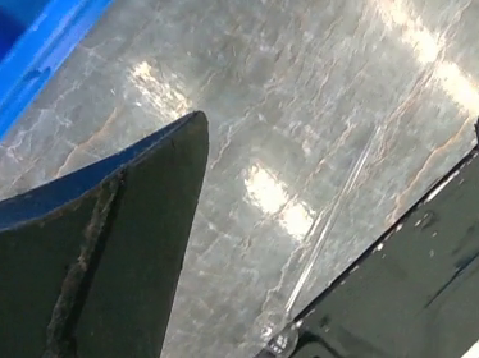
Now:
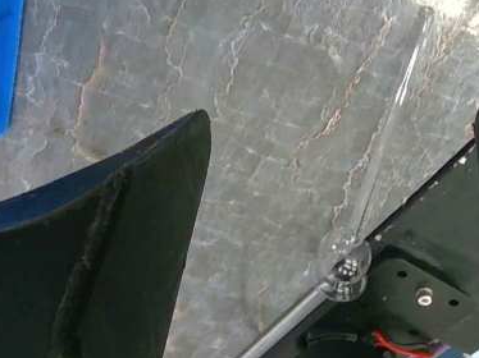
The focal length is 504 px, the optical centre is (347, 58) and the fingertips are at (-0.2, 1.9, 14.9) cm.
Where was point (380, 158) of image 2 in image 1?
[319, 241]
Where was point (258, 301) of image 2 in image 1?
out of view
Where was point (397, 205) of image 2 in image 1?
[322, 288]
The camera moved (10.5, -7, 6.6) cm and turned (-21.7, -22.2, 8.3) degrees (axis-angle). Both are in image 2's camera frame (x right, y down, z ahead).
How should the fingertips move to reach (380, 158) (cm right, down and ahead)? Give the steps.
Match in image 1: (319, 241)
Lens distortion: small
Corrected for the turn = (319, 241) rotated by (21.7, 22.2, -8.3) degrees = (531, 33)
Disparity in x = 531 − 380 = 151 px
Pixels from centre = 531 − 347 = 184 px
Depth = (focal length × move right − pixels from centre × move ahead) ÷ disparity = (504 × 10.5 − 184 × 6.6) ÷ 151 = (5292 − 1214.4) ÷ 151 = 4077.6 ÷ 151 = 27.0 cm
Right of the camera = (x − centre x) × depth ÷ focal length = (380 − 347) × 27.0 ÷ 504 = 1.8 cm
Down from the camera = (y − centre y) × depth ÷ focal length = (158 − 58) × 27.0 ÷ 504 = 5.4 cm
From the fingertips = (right, down, depth) − fingertips = (1.8, 5.4, 27.0) − (-0.2, 1.9, 14.9) = (2.0, 3.5, 12.1) cm
Is that point where the fingertips would close? no
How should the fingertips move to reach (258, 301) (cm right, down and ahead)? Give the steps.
Match in image 1: out of view, so can't triangulate
Depth ≈ 34.1 cm
Right of the camera ≈ -6.1 cm
Down from the camera ≈ 16.6 cm
From the fingertips = (right, down, depth) − fingertips = (-6.1, 16.6, 34.1) − (-0.2, 1.9, 14.9) = (-5.9, 14.7, 19.2) cm
Is that point where the fingertips would close? no
